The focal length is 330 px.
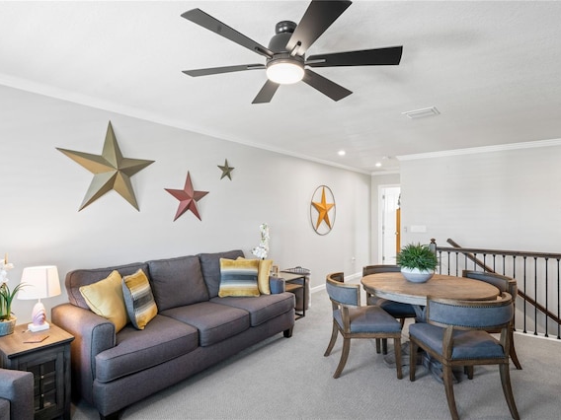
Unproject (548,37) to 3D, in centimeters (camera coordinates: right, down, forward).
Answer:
(165, -106, 206)

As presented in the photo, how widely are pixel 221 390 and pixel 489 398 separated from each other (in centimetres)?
212

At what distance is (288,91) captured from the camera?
2990 mm

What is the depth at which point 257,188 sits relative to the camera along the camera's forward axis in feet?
16.4

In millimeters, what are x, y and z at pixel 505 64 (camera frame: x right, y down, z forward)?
(1626, -1055, 2416)

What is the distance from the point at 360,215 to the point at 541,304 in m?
3.68

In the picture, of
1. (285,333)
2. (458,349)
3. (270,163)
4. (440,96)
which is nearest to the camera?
(458,349)

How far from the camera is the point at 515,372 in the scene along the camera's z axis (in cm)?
306

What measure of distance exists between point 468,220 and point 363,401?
13.0ft

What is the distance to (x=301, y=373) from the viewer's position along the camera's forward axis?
3.04 metres

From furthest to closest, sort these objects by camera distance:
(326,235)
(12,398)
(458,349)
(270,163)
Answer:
1. (326,235)
2. (270,163)
3. (458,349)
4. (12,398)

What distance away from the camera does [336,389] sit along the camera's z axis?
2750 mm

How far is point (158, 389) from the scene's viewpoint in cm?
254

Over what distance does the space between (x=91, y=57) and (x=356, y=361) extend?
3428mm

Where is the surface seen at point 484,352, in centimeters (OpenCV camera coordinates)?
(146, 102, 240)

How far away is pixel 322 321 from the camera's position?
4.50m

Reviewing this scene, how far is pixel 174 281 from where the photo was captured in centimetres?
346

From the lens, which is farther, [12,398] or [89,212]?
[89,212]

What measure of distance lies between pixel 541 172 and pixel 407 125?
2392 millimetres

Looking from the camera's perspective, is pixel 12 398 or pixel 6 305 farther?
pixel 6 305

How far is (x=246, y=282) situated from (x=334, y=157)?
10.6 feet

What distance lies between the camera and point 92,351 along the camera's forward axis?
7.63ft

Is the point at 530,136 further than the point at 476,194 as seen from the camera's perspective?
No
